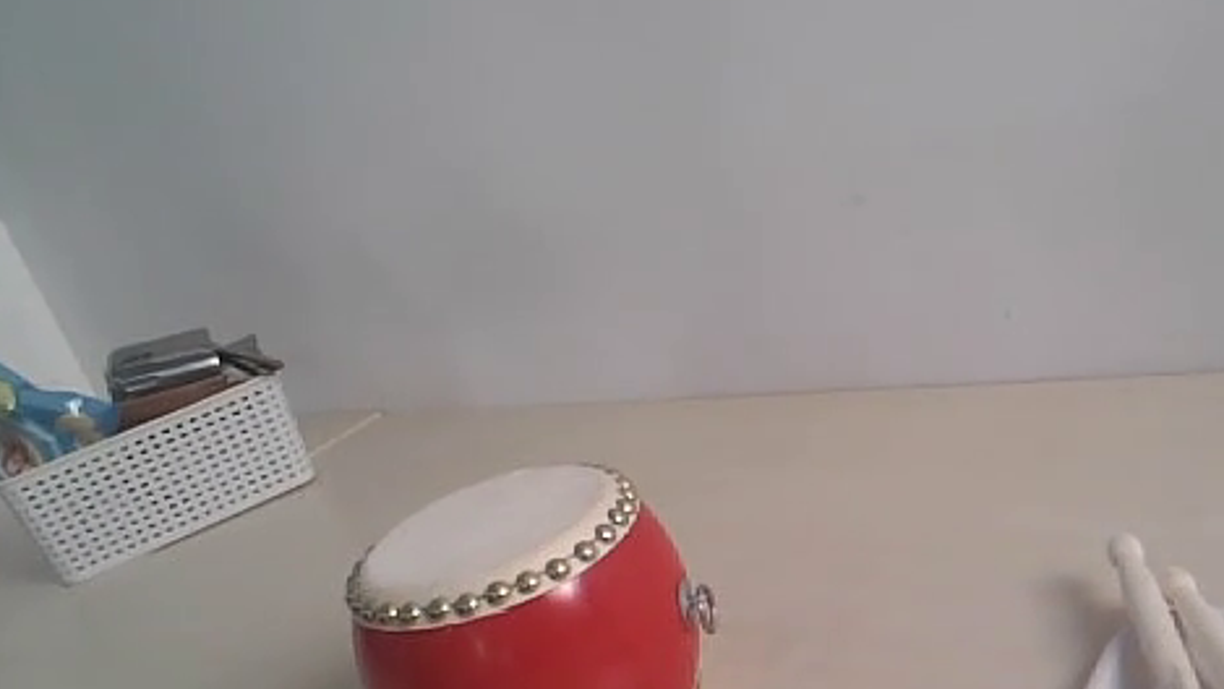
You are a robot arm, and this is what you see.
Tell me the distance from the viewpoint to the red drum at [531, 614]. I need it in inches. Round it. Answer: Approximately 19 in.
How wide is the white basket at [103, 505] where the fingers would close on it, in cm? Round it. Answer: Approximately 9 cm.
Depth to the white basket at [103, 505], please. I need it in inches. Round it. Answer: Approximately 38 in.
